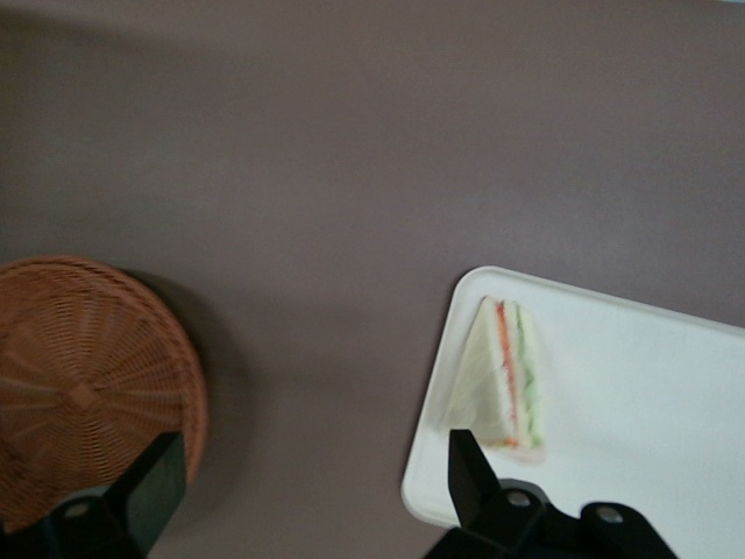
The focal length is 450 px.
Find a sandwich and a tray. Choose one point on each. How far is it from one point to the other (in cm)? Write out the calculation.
Sandwich: pixel (503, 379), depth ~ 44.8 cm
Tray: pixel (652, 396), depth ~ 43.9 cm
Gap in the image plane ~ 14.5 cm
Depth gap = 44.8 - 43.9 = 0.9 cm
Straight-line distance = sqrt(gap in the image plane**2 + depth gap**2) = sqrt(14.5**2 + 0.9**2) = 14.5 cm
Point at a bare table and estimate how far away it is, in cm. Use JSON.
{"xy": [349, 151], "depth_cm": 45.3}
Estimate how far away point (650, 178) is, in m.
0.432
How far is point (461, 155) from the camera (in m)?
0.445
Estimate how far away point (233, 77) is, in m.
0.460
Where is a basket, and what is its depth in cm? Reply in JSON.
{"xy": [82, 384], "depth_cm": 47.4}
